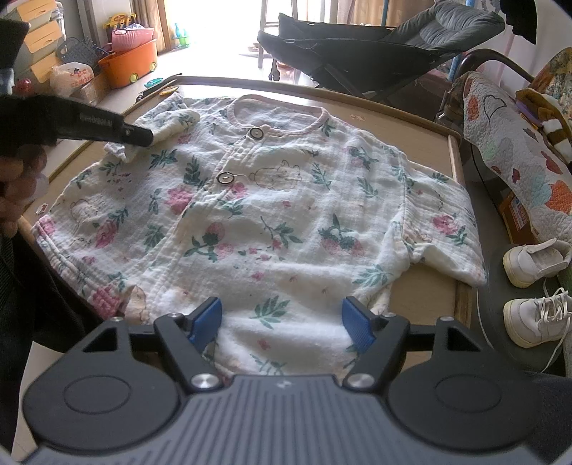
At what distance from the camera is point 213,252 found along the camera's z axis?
0.180m

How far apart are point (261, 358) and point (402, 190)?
0.598ft

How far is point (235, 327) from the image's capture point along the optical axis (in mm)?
148

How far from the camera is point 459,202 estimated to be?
8.29 inches

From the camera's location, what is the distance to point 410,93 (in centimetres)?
108.5

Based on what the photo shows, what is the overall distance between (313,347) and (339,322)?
2.3cm

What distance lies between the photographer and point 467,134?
2.680 feet

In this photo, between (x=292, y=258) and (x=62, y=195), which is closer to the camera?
(x=292, y=258)

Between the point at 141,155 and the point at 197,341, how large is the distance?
22.9 cm

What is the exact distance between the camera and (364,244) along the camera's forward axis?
186 millimetres

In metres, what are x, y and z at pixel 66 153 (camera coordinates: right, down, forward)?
(-1.267, -0.506, 1.109)

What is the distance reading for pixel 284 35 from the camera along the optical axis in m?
0.850

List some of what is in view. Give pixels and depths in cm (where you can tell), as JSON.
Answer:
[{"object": "orange tub", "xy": [129, 64], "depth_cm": 151.2}, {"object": "quilted patterned blanket", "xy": [508, 143]}, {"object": "tan table", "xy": [421, 121], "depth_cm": 30.4}, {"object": "floral baby shirt", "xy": [271, 200], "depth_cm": 20.5}, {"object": "pink-trimmed collar", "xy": [282, 104], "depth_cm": 31.2}, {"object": "dark folding recliner chair", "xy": [356, 45], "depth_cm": 56.7}]

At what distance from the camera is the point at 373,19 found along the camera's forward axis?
1.752 m

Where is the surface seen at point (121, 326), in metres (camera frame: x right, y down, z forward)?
(-0.053, 0.028, 0.073)

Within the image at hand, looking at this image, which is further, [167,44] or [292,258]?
[167,44]

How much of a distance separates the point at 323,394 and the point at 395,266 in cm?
13.4

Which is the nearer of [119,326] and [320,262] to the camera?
[119,326]
